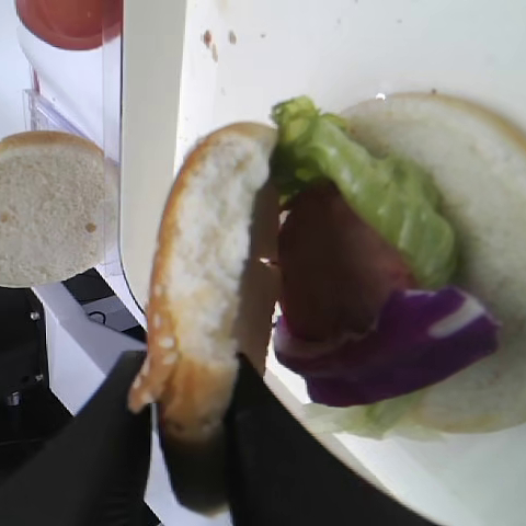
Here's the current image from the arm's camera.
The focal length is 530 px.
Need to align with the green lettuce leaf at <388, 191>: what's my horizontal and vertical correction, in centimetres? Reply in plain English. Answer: Move 4.4 cm right and 4.3 cm up to align with the green lettuce leaf at <388, 191>.
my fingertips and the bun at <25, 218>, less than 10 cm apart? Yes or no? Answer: No
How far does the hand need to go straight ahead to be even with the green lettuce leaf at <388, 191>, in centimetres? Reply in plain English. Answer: Around 1.4 cm to go.
